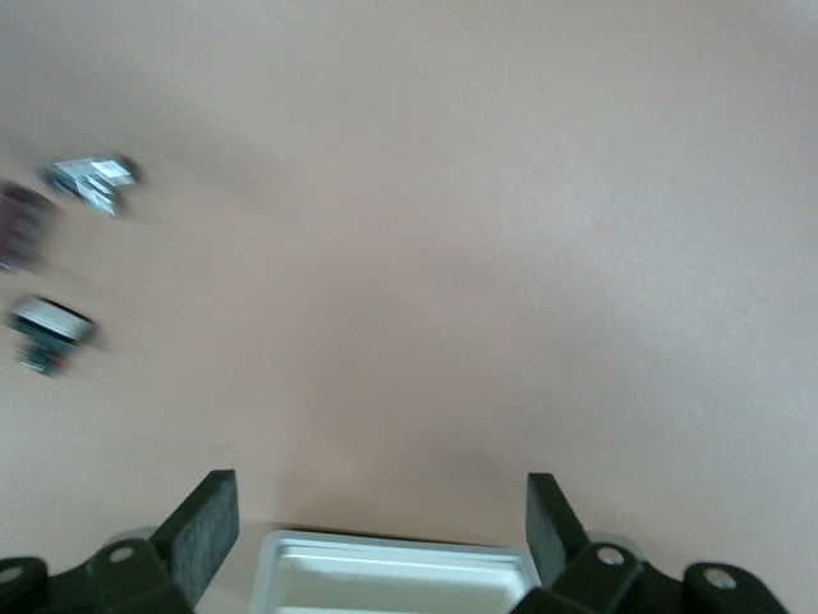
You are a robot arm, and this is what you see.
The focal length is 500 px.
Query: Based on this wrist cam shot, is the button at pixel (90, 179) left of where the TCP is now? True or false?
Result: true
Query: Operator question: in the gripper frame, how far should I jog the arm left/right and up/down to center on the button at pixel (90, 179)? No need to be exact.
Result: The gripper should go 23 cm to the left and 14 cm up.
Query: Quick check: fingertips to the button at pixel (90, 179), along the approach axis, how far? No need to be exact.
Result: 21 cm ahead.
